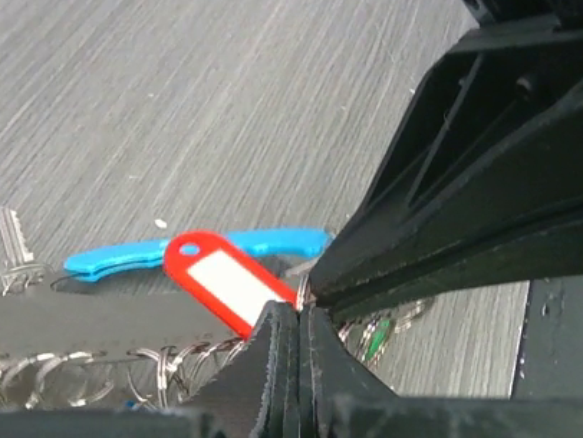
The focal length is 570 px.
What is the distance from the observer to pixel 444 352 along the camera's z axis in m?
0.269

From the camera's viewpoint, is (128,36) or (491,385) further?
(128,36)

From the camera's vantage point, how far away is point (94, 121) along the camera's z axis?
297 millimetres

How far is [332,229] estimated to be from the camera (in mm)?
293

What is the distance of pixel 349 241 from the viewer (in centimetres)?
16.3

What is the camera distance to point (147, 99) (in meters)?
0.312

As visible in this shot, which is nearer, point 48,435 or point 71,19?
point 48,435

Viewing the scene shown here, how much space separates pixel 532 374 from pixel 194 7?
28.8 centimetres

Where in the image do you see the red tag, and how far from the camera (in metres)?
[226,280], 0.162 metres

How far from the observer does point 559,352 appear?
283 mm

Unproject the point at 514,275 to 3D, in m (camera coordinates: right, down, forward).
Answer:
(0.053, 0.013, 0.131)

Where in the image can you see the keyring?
(190, 250)

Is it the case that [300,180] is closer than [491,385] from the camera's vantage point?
No

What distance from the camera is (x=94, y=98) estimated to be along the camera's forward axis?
30.5 centimetres

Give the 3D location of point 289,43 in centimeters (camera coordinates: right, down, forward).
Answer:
(-0.1, -10.9, 35.9)

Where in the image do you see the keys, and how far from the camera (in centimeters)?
(12, 236), 25.5 centimeters

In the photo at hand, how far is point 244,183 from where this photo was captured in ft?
0.974

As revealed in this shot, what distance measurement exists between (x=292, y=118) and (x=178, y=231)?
0.100m

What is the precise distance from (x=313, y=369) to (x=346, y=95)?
271 millimetres
